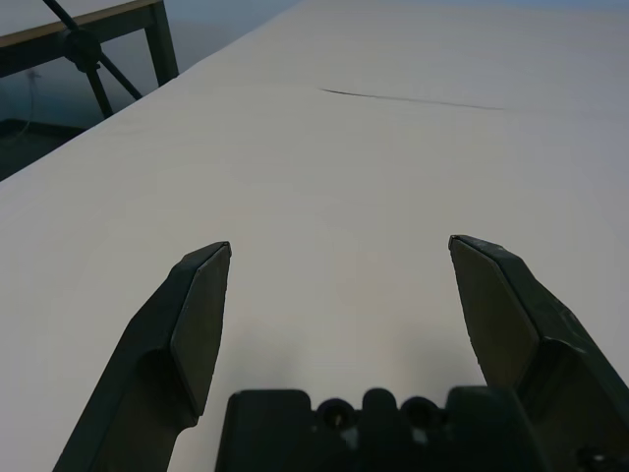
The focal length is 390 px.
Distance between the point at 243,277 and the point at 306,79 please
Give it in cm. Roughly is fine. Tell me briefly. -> 35 cm or so.
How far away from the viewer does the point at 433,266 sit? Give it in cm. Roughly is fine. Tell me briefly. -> Close to 22 cm.
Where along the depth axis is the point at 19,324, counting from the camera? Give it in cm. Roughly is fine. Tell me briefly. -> 18 cm from the camera.
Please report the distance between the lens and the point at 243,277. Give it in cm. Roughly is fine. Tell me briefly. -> Roughly 21 cm from the viewpoint.
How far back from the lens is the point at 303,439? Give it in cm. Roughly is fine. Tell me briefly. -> Around 6 cm.
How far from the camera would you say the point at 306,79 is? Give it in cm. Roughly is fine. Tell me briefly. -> Maybe 48 cm.
